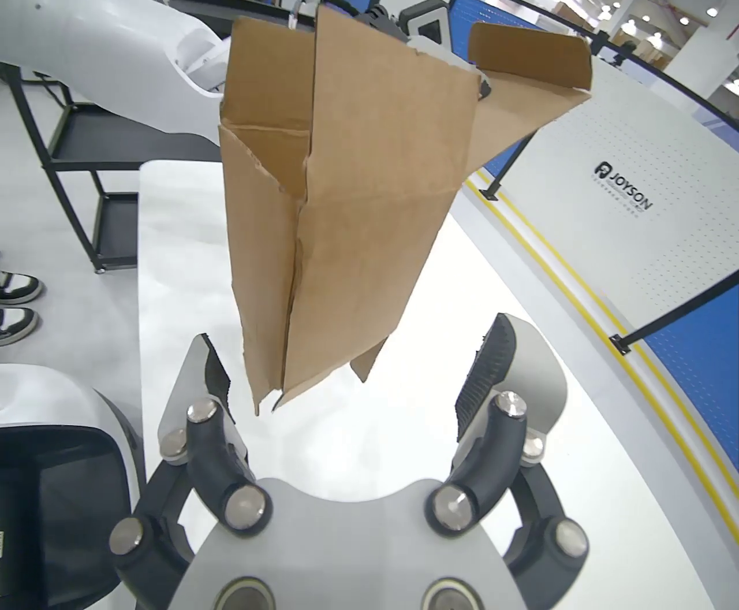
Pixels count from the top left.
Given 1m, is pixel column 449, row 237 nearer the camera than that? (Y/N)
Y.
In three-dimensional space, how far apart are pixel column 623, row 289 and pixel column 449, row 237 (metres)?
A straight line from pixel column 623, row 289 to pixel column 449, row 237 would be 1.74m long.
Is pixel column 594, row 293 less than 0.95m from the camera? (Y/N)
N.
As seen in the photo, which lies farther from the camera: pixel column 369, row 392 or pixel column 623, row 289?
In terms of distance to the camera, between pixel column 369, row 392 and pixel column 623, row 289 the larger belongs to pixel column 623, row 289.
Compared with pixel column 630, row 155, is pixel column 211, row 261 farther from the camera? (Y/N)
N.
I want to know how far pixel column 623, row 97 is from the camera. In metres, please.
Pixel column 623, row 97 appears at a camera distance of 1.35m.
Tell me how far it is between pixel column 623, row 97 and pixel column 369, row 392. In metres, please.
The distance from pixel column 623, row 97 to pixel column 369, row 392 is 2.18m.
